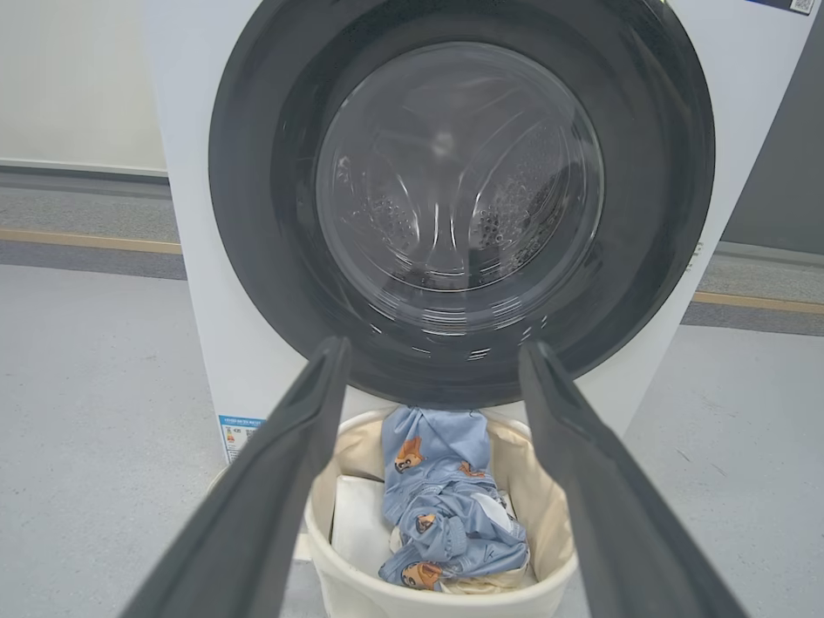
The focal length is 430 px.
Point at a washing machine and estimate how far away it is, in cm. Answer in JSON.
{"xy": [459, 164], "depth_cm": 44.8}
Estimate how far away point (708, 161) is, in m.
0.393
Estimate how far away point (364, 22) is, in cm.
35.0
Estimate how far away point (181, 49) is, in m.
0.369
